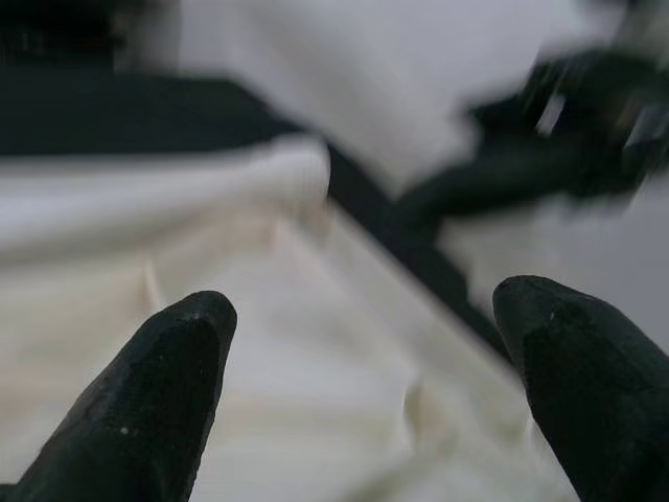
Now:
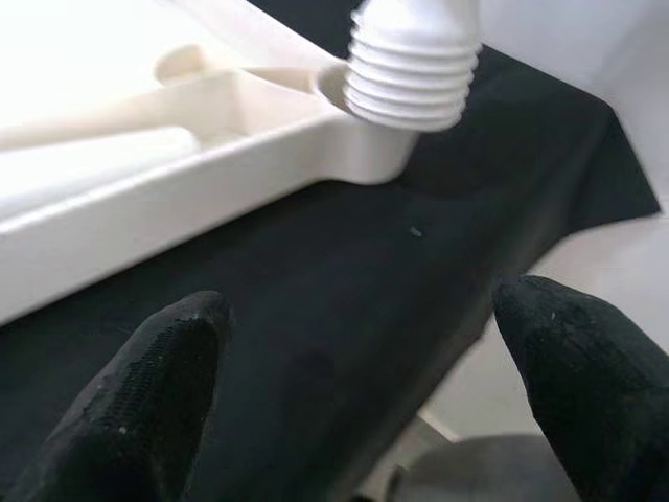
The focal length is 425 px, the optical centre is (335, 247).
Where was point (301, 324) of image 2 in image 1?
out of view
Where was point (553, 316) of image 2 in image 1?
on the gripper
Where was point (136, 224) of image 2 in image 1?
out of view
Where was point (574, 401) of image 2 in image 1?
on the gripper
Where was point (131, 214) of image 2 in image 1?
out of view
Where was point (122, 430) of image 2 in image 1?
on the gripper
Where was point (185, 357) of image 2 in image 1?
on the gripper
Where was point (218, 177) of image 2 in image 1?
out of view
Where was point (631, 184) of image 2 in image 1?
out of view
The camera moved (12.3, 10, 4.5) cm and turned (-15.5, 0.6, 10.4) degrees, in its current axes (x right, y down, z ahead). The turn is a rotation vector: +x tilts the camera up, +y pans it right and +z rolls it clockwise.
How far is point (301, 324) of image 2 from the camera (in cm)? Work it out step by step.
Match in image 1: out of view, so can't triangulate
Depth by eye ≈ 18.2 cm
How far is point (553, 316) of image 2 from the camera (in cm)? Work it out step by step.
Match in image 1: it moves with the camera, so can't triangulate
Depth by eye ≈ 7.9 cm
